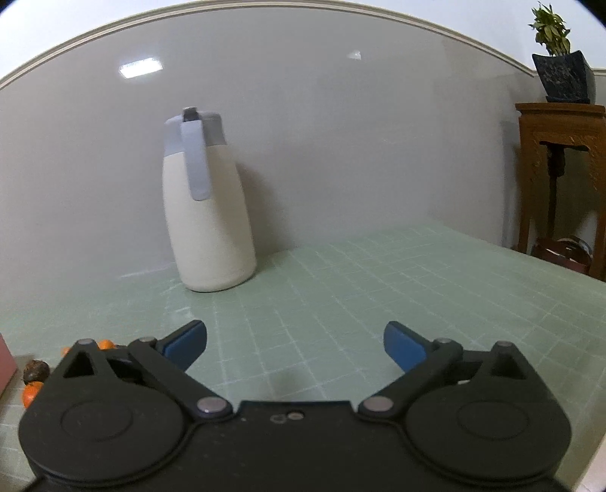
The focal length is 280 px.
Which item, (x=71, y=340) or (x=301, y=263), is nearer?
(x=71, y=340)

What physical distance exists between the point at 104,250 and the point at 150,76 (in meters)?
0.342

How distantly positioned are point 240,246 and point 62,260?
39.7 cm

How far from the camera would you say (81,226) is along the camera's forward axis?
1.397 ft

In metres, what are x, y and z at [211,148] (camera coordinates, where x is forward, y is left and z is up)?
(0.353, 0.117, 0.149)

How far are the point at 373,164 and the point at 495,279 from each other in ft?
1.145

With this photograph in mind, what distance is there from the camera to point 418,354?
0.314 feet

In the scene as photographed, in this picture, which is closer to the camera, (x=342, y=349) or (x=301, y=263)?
(x=342, y=349)

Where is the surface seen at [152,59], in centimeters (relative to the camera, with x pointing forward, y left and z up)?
(37.7, 27.1, 37.1)

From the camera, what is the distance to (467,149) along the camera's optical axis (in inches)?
24.76

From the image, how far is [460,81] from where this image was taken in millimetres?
566

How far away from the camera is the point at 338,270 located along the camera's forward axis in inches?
16.73

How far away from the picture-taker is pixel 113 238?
0.453 meters

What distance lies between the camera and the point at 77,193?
407mm

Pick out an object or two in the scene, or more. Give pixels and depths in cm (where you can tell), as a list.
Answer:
- potted plant (561, 72)
- wooden stand (529, 183): 59.0 cm
- white thermos jug (208, 223): 36.8 cm

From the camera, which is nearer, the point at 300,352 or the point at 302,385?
the point at 302,385

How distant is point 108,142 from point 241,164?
26.5 centimetres

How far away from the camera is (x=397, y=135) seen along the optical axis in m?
0.556
